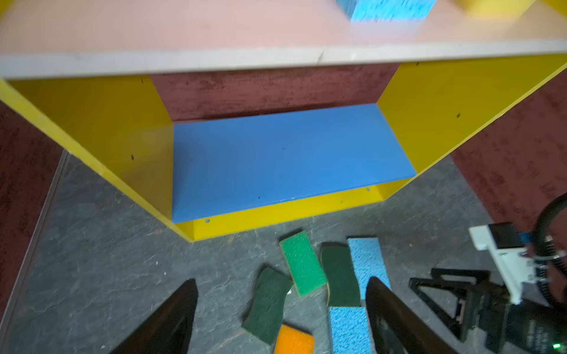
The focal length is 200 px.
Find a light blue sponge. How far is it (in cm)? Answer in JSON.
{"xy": [369, 264], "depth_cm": 45.7}
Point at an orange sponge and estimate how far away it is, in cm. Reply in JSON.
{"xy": [296, 342], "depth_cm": 37.4}
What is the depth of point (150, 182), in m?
0.279
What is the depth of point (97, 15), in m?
0.127
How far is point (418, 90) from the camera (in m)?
0.396
